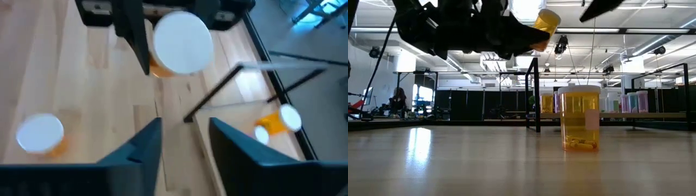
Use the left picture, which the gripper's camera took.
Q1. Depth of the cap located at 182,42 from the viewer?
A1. ~12.7 cm

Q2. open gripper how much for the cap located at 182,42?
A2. ~4.4 cm

